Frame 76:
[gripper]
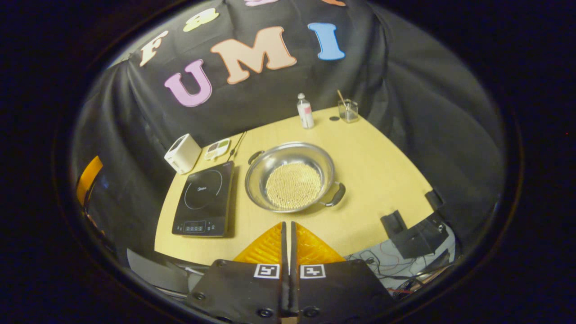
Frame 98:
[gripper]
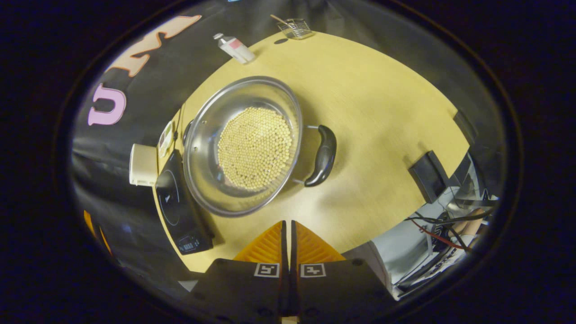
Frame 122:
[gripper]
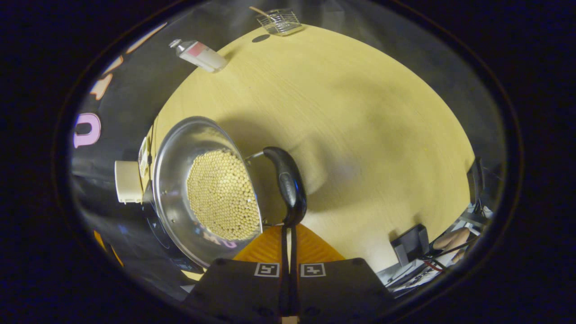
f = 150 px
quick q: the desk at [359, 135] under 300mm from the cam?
Yes
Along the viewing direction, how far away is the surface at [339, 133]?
Approximately 181mm
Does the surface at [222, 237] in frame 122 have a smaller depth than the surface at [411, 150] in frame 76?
Yes
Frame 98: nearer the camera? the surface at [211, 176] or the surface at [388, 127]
The surface at [388, 127]
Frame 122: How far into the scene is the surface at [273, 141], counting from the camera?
Approximately 211mm
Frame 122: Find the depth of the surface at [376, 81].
Approximately 160mm
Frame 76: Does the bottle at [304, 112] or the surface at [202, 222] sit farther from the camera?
The bottle at [304, 112]
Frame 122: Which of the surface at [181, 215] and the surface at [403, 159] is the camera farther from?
The surface at [181, 215]
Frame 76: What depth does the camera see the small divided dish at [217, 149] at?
Approximately 747mm
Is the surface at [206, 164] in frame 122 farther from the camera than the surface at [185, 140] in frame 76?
No
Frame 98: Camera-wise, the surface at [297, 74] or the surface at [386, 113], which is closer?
The surface at [386, 113]
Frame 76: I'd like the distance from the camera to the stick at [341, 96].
Approximately 698mm
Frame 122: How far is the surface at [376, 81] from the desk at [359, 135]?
Approximately 115mm
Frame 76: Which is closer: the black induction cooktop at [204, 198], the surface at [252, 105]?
The black induction cooktop at [204, 198]
